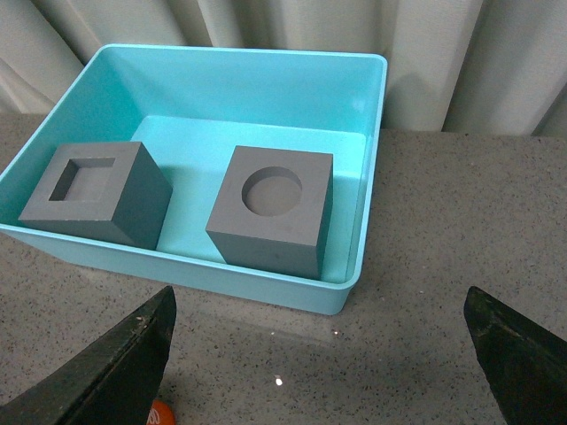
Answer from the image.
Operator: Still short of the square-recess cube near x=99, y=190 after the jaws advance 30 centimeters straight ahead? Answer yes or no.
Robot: no
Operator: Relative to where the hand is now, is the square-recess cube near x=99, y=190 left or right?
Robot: Hmm, left.
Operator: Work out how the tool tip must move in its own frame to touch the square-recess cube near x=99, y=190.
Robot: You'd move 18.4 centimeters to the left, 7.5 centimeters down and 22.3 centimeters forward.
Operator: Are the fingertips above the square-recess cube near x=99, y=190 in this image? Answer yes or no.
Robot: No.
